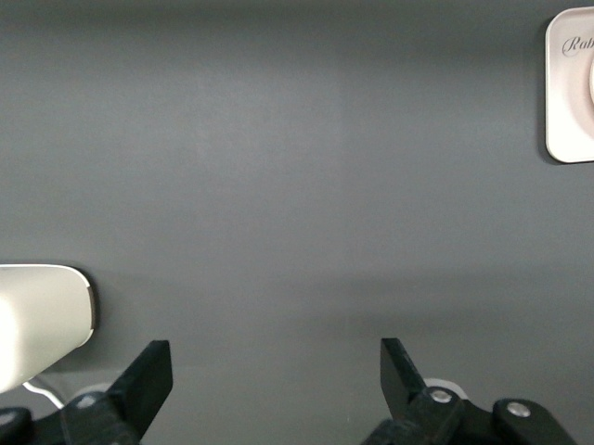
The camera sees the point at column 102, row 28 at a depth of 0.533 meters.
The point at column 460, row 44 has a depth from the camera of 0.532 meters.
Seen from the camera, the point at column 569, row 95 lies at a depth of 0.536 meters.
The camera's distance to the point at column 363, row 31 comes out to 0.531 meters.
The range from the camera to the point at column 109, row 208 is 0.562 meters.
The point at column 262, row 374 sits 0.591 meters from the camera.
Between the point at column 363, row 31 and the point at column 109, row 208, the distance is 0.474 meters.
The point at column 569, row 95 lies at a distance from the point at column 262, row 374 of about 0.645 meters.
